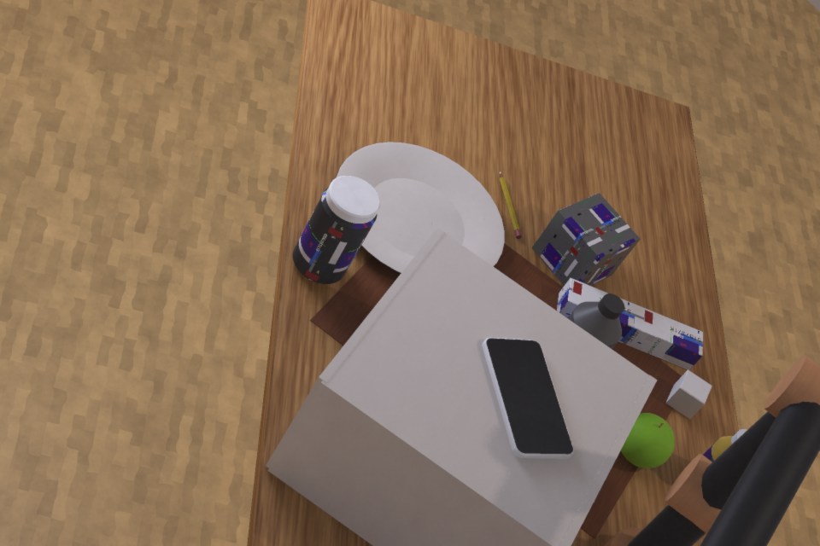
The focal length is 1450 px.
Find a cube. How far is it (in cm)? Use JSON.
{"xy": [688, 394], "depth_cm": 187.8}
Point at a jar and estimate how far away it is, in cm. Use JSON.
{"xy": [336, 229], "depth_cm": 172.3}
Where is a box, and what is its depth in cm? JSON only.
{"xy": [585, 241], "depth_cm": 191.4}
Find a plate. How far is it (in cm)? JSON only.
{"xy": [424, 203], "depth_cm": 195.7}
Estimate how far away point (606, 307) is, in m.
1.768
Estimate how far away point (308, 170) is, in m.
1.920
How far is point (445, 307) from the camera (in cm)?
160.9
